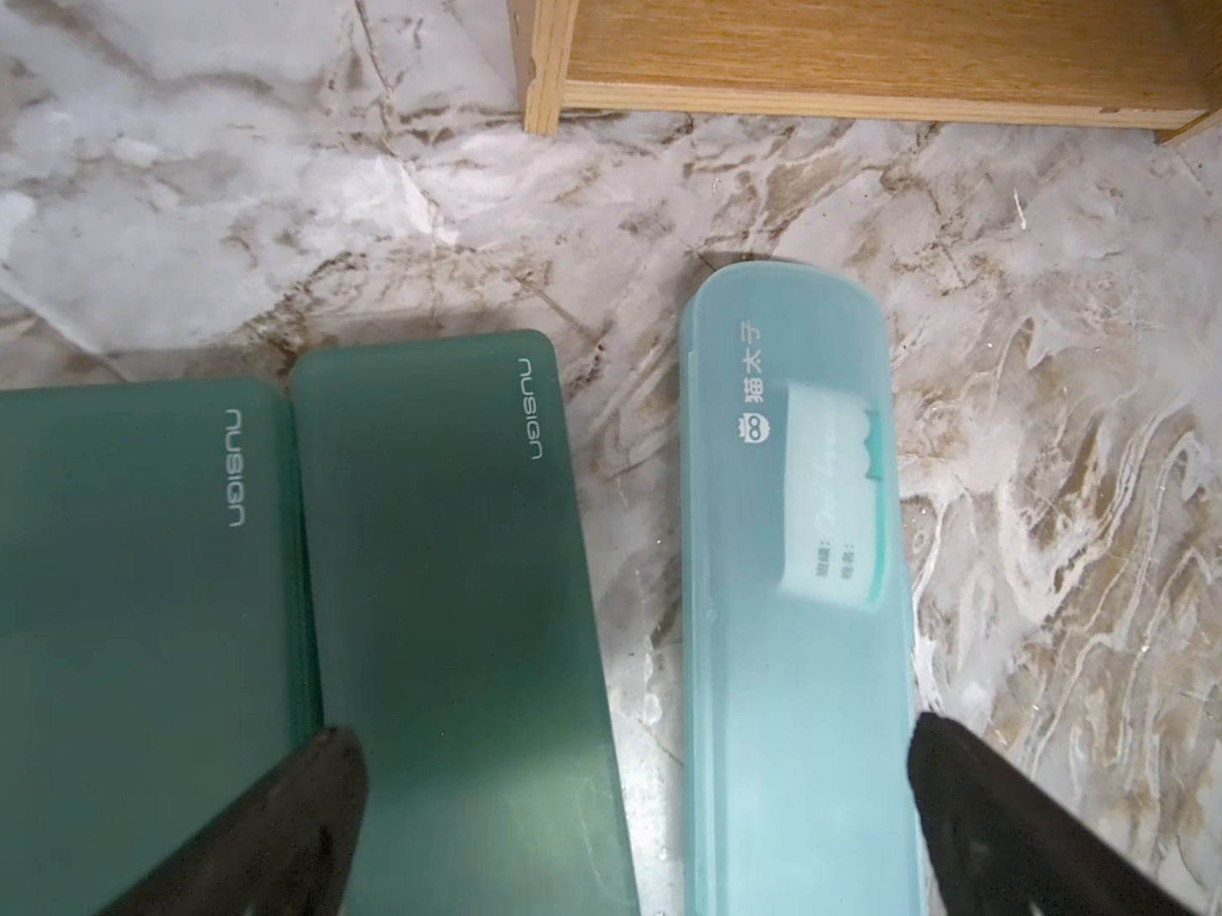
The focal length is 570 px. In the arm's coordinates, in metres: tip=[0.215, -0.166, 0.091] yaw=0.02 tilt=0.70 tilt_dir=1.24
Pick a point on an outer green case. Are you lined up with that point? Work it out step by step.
Outer green case: pixel (441, 512)
Spot straight below the gripper: (577, 674)
Gap right in the image: about -0.036 m
Gap up in the image: about 0.040 m
Image right, in the arm's axes = (cos(yaw), sin(yaw)) = (cos(0.02), sin(0.02)) = (1.000, 0.020)
Image up, in the arm's axes = (-sin(yaw), cos(yaw)) = (-0.020, 1.000)
Move = gap right * image right + gap up * image up = -0.036 * (1.000, 0.020) + 0.040 * (-0.020, 1.000) = (-0.037, 0.039) m
Goal = tip + move = (0.215, -0.166) + (-0.037, 0.039) = (0.178, -0.127) m
Distance to move = sqrt((-0.037)^2 + 0.039^2) = 0.054 m
Lined up (within 0.02 m)? 0.054 >= 0.02, so no
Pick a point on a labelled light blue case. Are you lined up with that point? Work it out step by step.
Labelled light blue case: pixel (802, 815)
Spot straight below the gripper: (577, 674)
Gap right in the image: about 0.069 m
Gap up in the image: about -0.042 m
Image right, in the arm's axes = (cos(yaw), sin(yaw)) = (cos(0.02), sin(0.02)) = (1.000, 0.020)
Image up, in the arm's axes = (-sin(yaw), cos(yaw)) = (-0.020, 1.000)
Move = gap right * image right + gap up * image up = 0.069 * (1.000, 0.020) + (-0.042) * (-0.020, 1.000) = (0.070, -0.041) m
Goal = tip + move = (0.215, -0.166) + (0.070, -0.041) = (0.285, -0.207) m
Distance to move = sqrt(0.070^2 + (-0.041)^2) = 0.081 m
Lined up (within 0.02 m)? 0.081 >= 0.02, so no
